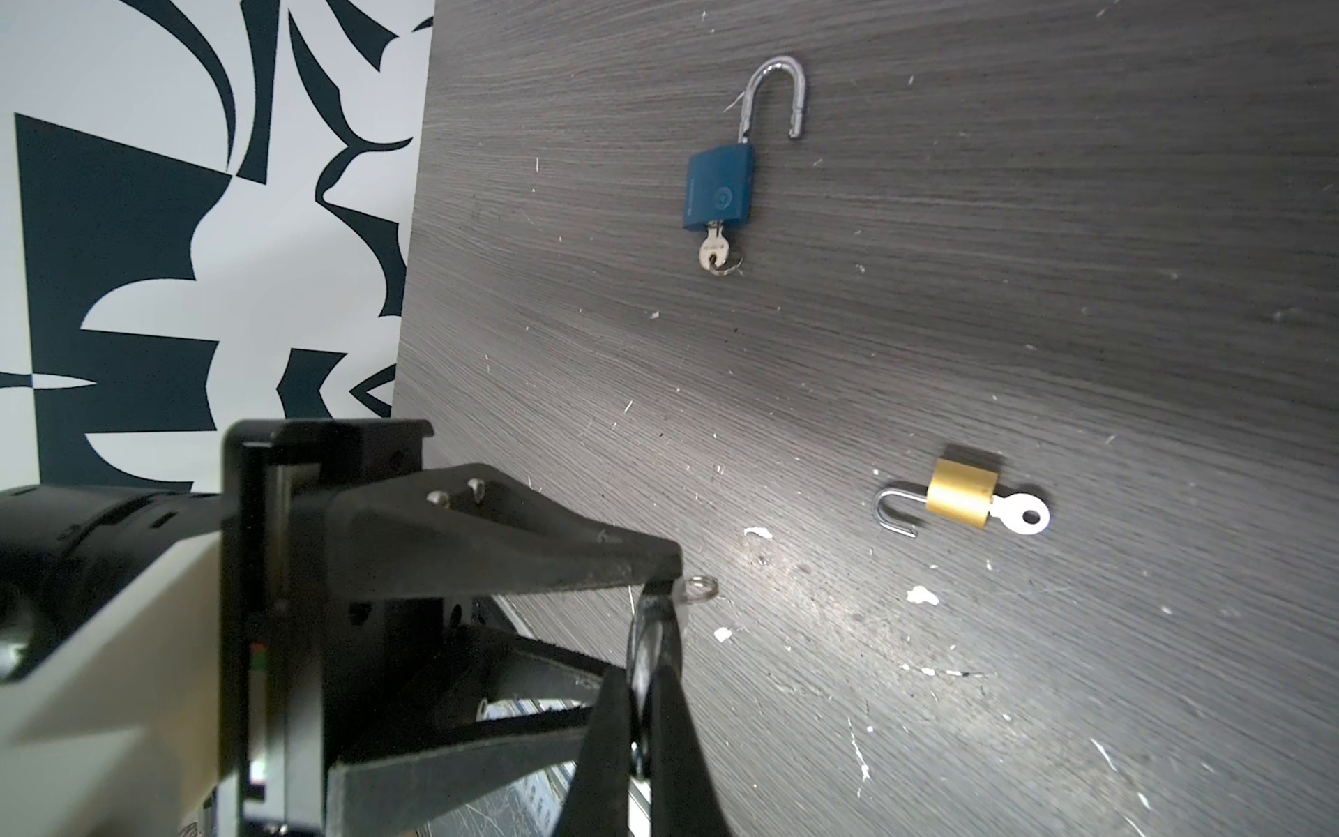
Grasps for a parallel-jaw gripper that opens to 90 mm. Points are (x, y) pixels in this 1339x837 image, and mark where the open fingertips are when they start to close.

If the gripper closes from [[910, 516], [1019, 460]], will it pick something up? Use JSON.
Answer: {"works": false, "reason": "slips"}

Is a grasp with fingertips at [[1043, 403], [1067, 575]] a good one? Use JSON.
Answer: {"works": false, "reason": "slips"}

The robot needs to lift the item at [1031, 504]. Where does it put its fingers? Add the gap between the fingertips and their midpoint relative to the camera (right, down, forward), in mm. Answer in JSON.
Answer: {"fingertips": [[948, 433], [974, 549]], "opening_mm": 42, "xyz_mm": [124, 24, 181]}

